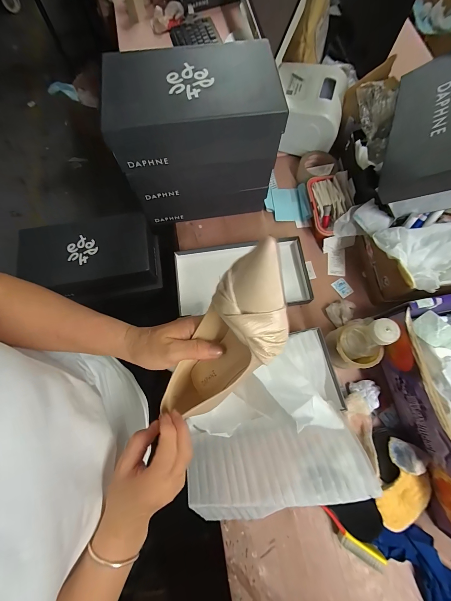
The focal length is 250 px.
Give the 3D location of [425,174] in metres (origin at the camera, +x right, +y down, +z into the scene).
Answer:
(0.329, -0.208, 0.418)

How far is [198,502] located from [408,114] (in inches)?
29.99

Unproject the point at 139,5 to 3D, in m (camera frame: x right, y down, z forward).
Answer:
(-0.301, -1.032, 0.886)

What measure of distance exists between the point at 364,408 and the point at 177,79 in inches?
26.69

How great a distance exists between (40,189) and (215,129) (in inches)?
59.60

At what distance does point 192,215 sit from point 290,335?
0.39 metres

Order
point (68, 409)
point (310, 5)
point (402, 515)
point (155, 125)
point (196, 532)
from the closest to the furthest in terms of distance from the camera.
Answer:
1. point (68, 409)
2. point (155, 125)
3. point (402, 515)
4. point (310, 5)
5. point (196, 532)

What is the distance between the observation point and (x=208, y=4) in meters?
0.89

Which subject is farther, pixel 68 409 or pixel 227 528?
pixel 227 528

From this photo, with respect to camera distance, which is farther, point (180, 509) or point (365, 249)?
point (180, 509)

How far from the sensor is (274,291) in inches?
7.49

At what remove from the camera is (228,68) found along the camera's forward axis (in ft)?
1.40

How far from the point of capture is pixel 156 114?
408 mm

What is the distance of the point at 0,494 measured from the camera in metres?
0.18

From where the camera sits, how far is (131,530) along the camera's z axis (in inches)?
10.69

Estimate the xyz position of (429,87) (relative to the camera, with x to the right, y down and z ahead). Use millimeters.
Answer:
(382, -400, 475)

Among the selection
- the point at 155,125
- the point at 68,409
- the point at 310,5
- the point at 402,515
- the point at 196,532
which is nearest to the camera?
the point at 68,409

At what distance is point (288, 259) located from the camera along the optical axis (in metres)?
0.62

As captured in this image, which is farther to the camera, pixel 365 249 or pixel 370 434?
pixel 365 249

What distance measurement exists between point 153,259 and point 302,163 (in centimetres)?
47.8

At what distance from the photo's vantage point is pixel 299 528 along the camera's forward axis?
1.541ft

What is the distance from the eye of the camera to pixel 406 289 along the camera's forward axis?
0.51 metres
